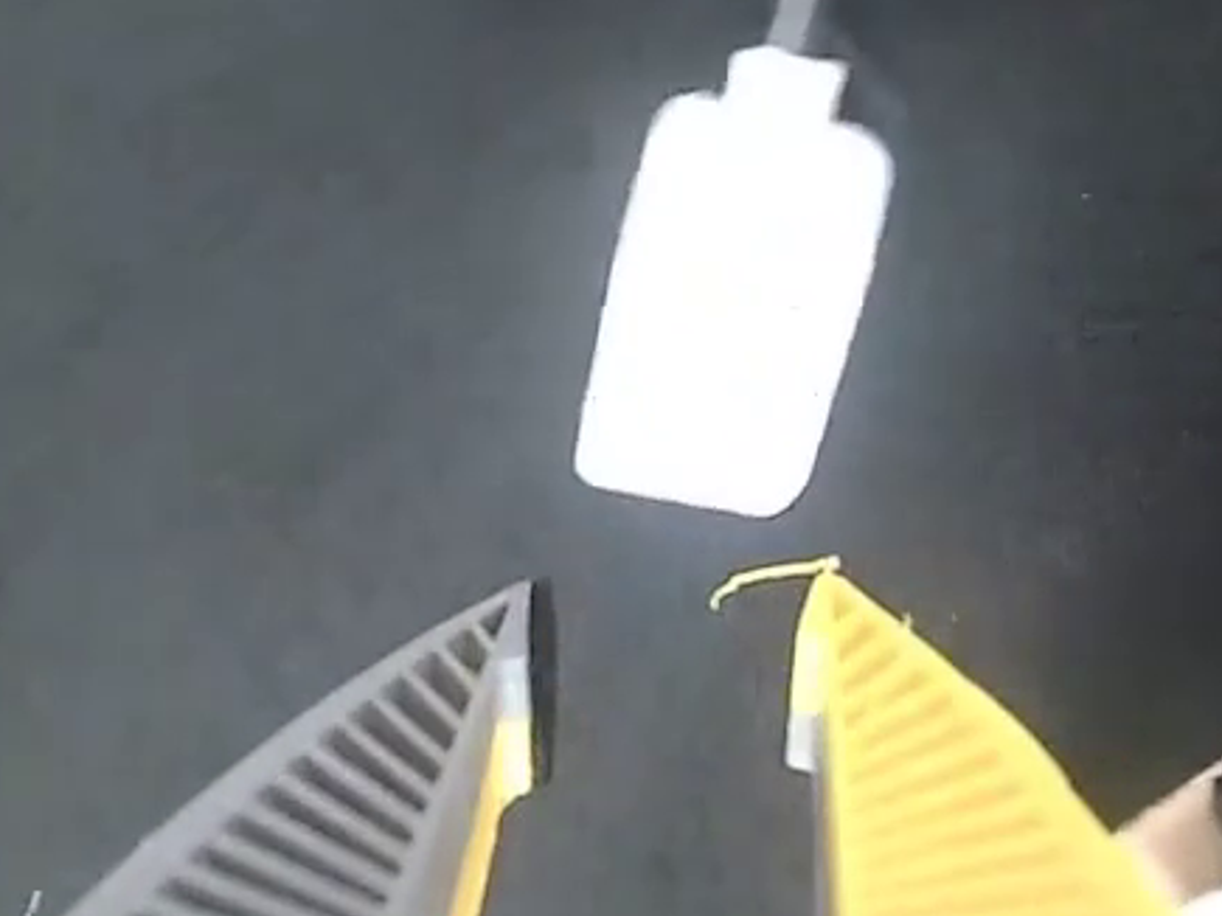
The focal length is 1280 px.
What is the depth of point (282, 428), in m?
0.190
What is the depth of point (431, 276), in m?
0.180
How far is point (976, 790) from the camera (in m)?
0.099
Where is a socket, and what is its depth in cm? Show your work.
Position in the image: (734, 313)
Edges: (617, 251), (861, 308)
Span in pixels = √((861 − 617)² + (308 − 251)²) = 251 px
Actual span ≈ 3.5 cm
Depth = focal length × actual span / span in pixels = 1280 × 3.5 / 251 = 17.8 cm
